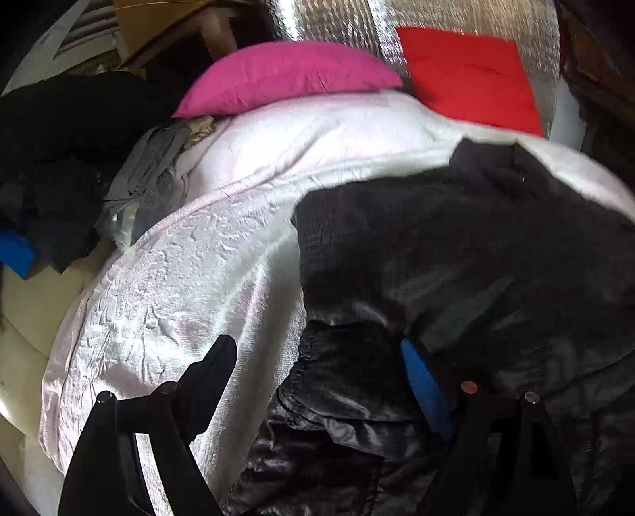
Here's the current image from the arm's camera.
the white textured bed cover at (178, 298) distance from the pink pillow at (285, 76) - 356 mm
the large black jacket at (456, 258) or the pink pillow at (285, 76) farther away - the pink pillow
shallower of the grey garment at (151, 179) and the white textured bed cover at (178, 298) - the white textured bed cover
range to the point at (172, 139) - 364 mm
